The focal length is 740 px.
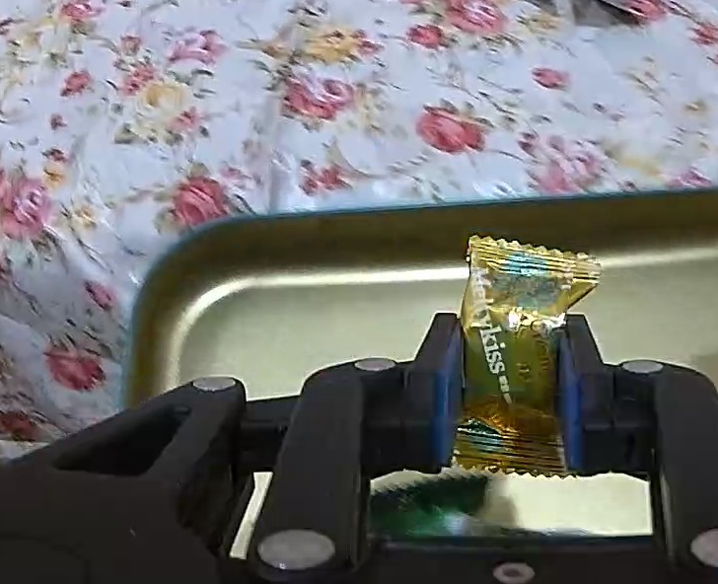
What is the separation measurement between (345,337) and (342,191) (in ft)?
0.18

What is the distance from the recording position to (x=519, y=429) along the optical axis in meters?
0.14

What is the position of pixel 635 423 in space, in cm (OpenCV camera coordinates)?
(3.8, 2.0, 9.9)

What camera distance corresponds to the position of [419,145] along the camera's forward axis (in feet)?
0.90

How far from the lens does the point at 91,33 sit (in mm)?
320

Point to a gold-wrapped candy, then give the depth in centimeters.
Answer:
(522, 318), 14.0 centimeters

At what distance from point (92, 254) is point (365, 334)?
0.354 ft

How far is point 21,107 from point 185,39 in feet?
0.27

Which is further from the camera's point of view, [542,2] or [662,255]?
[542,2]

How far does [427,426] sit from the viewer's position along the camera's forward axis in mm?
105

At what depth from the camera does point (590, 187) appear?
10.27 inches

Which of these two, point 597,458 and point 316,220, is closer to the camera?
point 597,458

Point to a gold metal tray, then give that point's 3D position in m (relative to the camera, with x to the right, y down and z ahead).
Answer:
(332, 288), at (-0.009, -0.001, 0.266)

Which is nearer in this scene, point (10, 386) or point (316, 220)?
point (316, 220)

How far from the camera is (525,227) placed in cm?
25.5

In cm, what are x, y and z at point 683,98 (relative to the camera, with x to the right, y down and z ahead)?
(13.7, -8.1, 28.2)

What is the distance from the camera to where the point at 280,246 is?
0.26 m

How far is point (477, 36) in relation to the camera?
0.30 m

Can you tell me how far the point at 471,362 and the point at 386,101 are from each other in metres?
0.17
